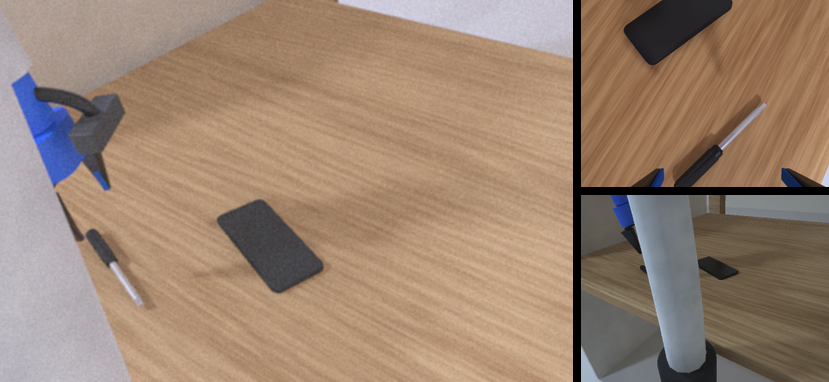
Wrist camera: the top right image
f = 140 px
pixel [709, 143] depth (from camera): 6.9 in
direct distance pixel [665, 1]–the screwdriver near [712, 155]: 8.6 in
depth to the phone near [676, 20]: 8.0 in
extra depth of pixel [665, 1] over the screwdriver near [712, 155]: 2.1 in
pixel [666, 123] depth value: 7.2 in
